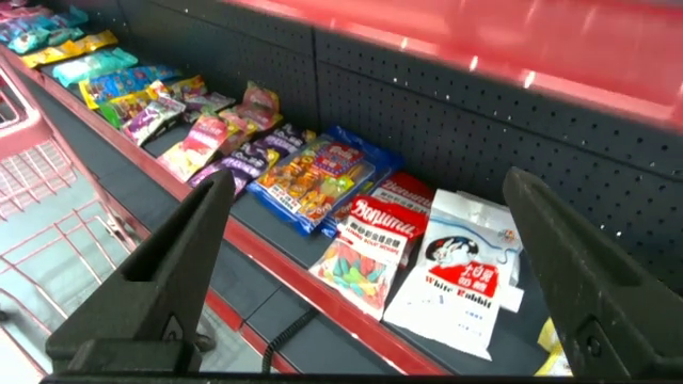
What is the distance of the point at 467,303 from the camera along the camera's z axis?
0.46 m

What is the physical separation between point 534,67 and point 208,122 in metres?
0.72

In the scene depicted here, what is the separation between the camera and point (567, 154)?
0.49 m

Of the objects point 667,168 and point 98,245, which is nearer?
point 667,168

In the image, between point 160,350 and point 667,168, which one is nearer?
point 160,350

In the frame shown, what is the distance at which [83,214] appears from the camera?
1.21 m

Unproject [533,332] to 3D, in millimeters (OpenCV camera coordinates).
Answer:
(252, 184, 466)

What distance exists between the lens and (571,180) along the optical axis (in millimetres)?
509

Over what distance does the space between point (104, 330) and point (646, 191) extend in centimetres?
59.0

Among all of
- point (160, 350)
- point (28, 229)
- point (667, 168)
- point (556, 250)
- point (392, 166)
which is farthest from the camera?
point (28, 229)

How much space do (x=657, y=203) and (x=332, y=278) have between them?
44.3 cm

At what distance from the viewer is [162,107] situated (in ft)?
2.72

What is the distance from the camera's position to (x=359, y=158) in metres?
0.67

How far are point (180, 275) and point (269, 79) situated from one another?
30.99 inches

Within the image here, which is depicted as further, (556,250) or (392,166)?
(392,166)

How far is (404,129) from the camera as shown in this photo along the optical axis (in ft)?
2.11

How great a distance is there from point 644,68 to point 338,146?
56.4 cm

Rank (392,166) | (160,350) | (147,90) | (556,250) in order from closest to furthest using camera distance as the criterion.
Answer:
(160,350) → (556,250) → (392,166) → (147,90)

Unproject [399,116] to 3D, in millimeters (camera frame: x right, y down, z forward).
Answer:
(103, -139, 637)

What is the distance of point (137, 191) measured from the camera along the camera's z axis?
3.958 feet

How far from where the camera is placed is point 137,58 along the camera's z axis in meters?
1.15

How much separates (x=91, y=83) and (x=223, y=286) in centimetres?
62.7

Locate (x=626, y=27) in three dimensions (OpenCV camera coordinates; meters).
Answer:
(0.114, -0.067, 0.141)
